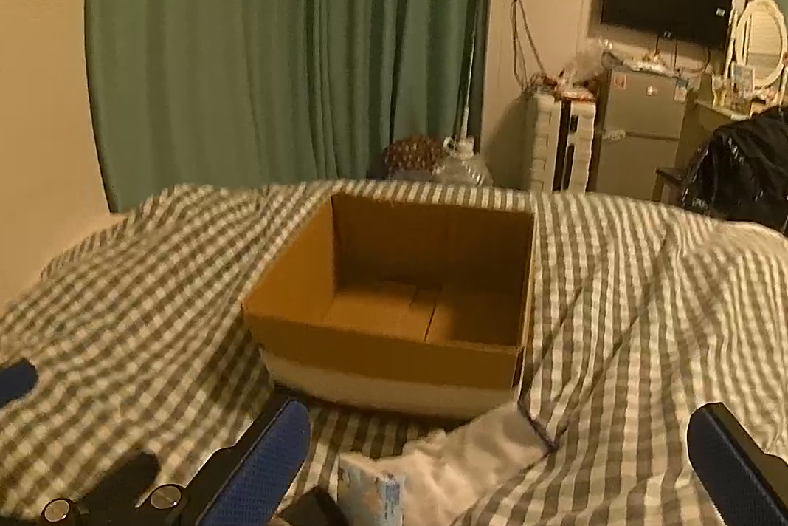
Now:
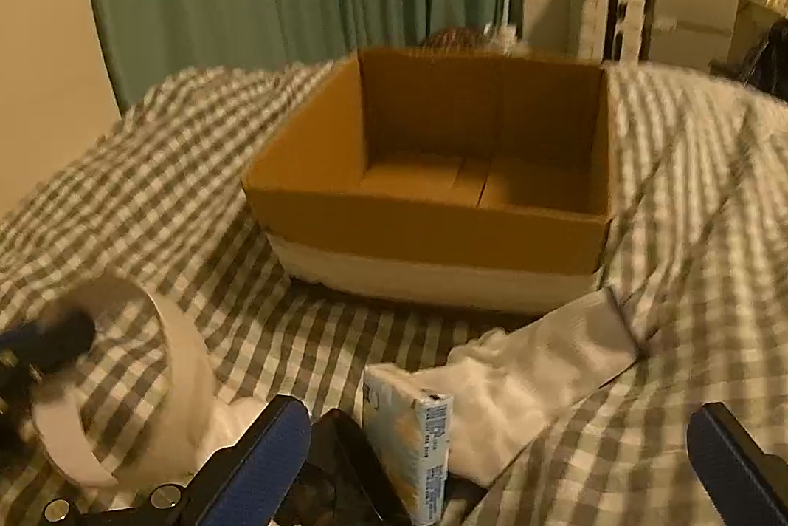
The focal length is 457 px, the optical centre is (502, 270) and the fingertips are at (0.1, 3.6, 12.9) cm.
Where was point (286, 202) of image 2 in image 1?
[276, 327]
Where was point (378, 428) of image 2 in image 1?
[349, 500]
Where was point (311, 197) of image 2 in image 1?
[299, 326]
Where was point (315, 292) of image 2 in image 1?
[295, 397]
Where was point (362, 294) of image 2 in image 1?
[333, 400]
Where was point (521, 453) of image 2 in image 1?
[456, 520]
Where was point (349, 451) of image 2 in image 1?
[327, 516]
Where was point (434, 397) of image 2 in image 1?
[391, 476]
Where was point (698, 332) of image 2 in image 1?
[593, 430]
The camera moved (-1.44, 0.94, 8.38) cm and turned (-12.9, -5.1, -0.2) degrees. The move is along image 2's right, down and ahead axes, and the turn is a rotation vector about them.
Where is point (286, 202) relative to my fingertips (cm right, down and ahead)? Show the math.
Same point in image 1: (276, 327)
Lens distortion: too large to triangulate
Estimated depth: about 23.9 cm
Right of the camera: about -12.4 cm
Down from the camera: about -3.9 cm
From the fingertips = (right, down, depth) - fingertips = (-12.4, -3.9, 23.9) - (0.1, 3.6, 12.9) = (-12.5, -7.5, 11.0) cm
Would the fingertips close on that exact spot? no
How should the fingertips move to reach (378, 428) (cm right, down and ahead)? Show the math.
Same point in image 1: (349, 500)
Lens distortion: too large to triangulate
Estimated depth: about 20.7 cm
Right of the camera: about -6.1 cm
Down from the camera: about 7.6 cm
From the fingertips = (right, down, depth) - fingertips = (-6.1, 7.6, 20.7) - (0.1, 3.6, 12.9) = (-6.2, 4.0, 7.8) cm
Would the fingertips close on that exact spot? no
